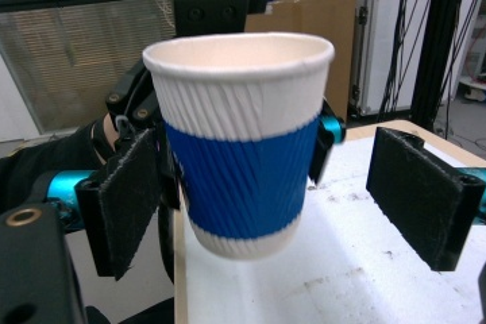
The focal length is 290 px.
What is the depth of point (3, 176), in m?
0.296
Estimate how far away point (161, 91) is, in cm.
9.6
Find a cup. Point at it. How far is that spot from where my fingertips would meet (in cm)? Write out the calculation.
Where the fingertips would meet: at (264, 178), depth ~ 11.2 cm
Cup: at (240, 81), depth ~ 8.4 cm
Ahead = object depth - fingertip depth = 8.4 - 11.2 = -2.8 cm
Right of the fingertips ~ -0.9 cm
Down from the fingertips ~ -2.9 cm
Total distance = sqrt(ahead**2 + right**2 + down**2) = sqrt((-2.8)**2 + (-0.9)**2 + (-2.9)**2) = 4.1 cm
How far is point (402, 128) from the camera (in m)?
0.694
